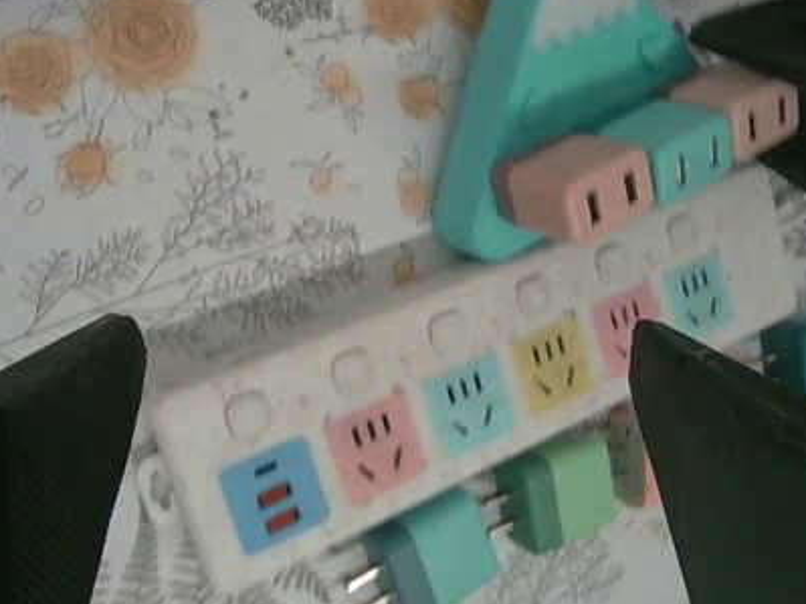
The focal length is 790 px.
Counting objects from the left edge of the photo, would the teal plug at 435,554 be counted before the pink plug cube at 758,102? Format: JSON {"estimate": "yes"}
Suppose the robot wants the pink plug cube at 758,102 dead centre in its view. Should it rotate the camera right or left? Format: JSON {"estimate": "right"}
